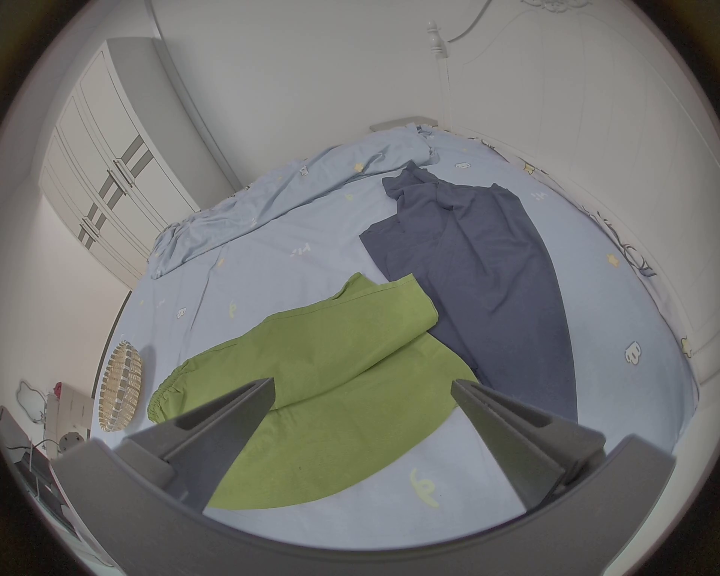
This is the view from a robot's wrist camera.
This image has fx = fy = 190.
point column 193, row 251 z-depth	61.5 centimeters
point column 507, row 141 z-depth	47.2 centimeters
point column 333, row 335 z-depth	24.1 centimeters
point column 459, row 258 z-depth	29.2 centimeters
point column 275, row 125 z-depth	106.8 centimeters
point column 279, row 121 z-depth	104.7 centimeters
